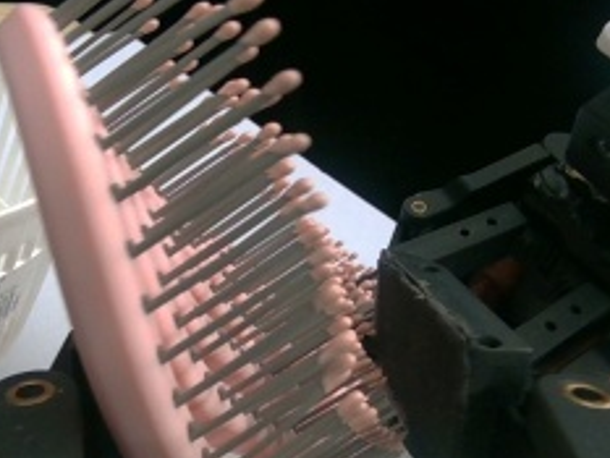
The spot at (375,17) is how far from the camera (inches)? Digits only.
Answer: 48.4
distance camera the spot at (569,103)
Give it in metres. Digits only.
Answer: 1.169
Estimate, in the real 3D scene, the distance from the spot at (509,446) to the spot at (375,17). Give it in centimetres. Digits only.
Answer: 125.1
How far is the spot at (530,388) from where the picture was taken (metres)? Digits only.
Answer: 0.075
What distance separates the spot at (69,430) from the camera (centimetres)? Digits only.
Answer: 5.9
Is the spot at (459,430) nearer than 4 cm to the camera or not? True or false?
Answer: false
